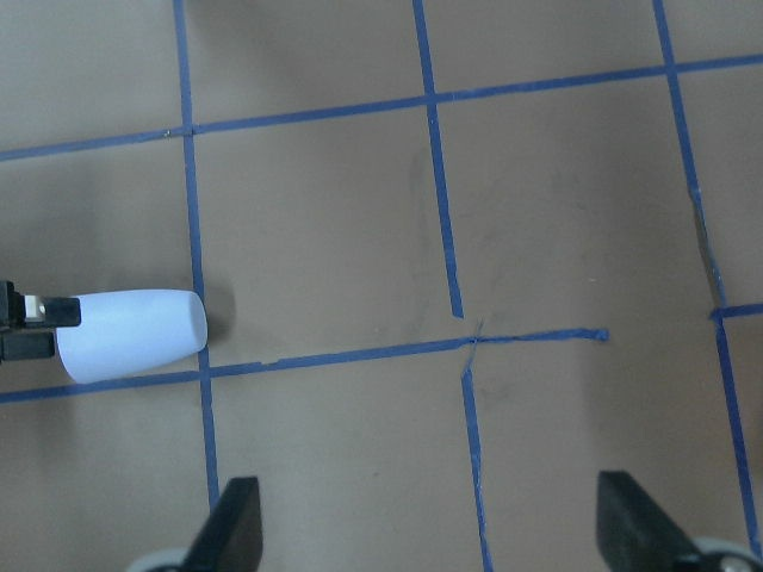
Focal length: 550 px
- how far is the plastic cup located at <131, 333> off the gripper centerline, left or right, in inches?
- My estimate is 8.9 inches to the left.
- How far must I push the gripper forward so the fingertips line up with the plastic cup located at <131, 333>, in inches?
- 11.8 inches forward.
